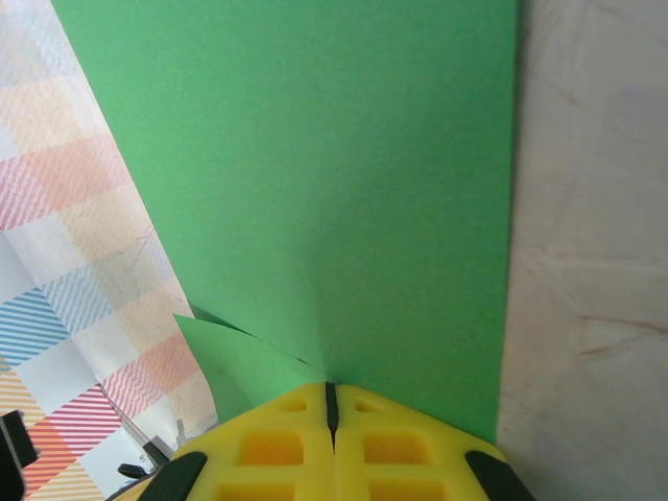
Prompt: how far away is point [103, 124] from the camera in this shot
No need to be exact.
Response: 12 centimeters

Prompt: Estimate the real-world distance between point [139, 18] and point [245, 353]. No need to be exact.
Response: 9 centimeters

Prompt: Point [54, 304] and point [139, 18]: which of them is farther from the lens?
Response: point [54, 304]

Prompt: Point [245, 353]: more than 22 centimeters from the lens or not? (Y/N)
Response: N

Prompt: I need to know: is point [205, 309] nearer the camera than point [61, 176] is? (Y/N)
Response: Y

